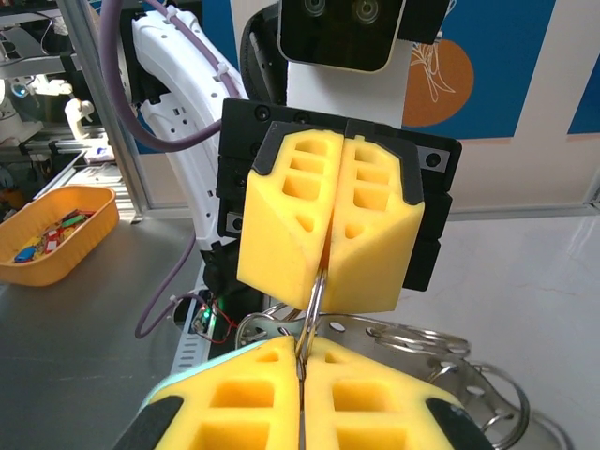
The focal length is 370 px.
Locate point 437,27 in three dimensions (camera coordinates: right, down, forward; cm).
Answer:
(4.8, -6.8, 12.7)

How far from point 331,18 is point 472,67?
0.647 metres

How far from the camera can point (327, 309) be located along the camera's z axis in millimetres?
85

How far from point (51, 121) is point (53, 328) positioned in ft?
2.849

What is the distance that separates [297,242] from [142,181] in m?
0.771

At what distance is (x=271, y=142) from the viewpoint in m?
0.116

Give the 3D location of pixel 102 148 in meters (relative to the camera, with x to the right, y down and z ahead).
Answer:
(-0.544, -0.212, 1.018)

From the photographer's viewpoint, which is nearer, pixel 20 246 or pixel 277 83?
pixel 277 83

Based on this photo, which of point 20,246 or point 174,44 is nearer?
point 174,44

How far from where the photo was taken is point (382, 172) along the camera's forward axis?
0.110 m

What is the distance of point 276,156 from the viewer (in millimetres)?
109

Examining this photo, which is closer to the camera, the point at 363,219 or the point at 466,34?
the point at 363,219

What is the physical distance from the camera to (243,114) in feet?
0.478

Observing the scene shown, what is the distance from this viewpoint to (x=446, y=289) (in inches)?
23.34

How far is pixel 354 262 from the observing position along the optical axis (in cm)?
8.5

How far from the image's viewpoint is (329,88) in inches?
6.29

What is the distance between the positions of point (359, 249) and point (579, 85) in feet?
2.732

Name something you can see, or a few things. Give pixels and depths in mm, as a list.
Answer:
- orange bin (56,230): 745 mm
